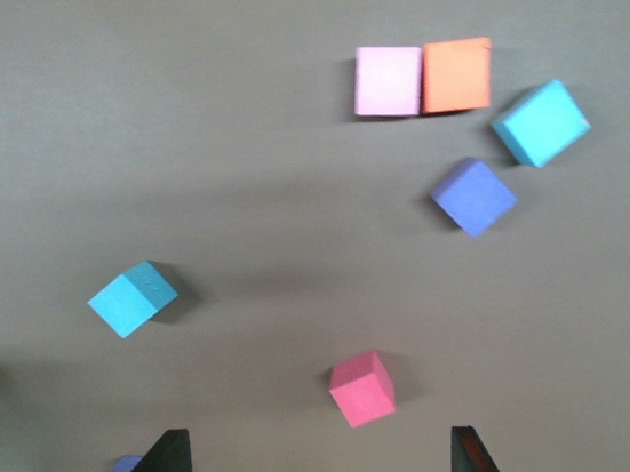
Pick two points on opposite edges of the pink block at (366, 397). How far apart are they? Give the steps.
Actual size ~ 8.2 cm
Opposite edges: (347, 360), (377, 418)
Size in pixels = sqrt((377 - 347)**2 + (418 - 360)**2) = 65 px
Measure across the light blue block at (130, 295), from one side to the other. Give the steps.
Actual size ~ 5.9 cm
Opposite edges: (116, 278), (149, 319)
Size in pixels = sqrt((149 - 116)**2 + (319 - 278)**2) = 53 px
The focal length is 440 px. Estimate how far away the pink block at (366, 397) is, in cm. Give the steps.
Depth = focal length * actual size / size in pixels = 440 * 8.2 / 65 = 55.5 cm
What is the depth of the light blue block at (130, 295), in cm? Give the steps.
Depth = focal length * actual size / size in pixels = 440 * 5.9 / 53 = 49.0 cm
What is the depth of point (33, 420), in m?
0.650
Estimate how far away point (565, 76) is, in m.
0.467
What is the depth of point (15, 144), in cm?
52.9
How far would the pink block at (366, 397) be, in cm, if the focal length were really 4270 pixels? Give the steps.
Depth = focal length * actual size / size in pixels = 4270 * 8.2 / 65 = 538.7 cm
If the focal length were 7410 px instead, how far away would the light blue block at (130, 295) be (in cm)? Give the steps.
Depth = focal length * actual size / size in pixels = 7410 * 5.9 / 53 = 824.9 cm
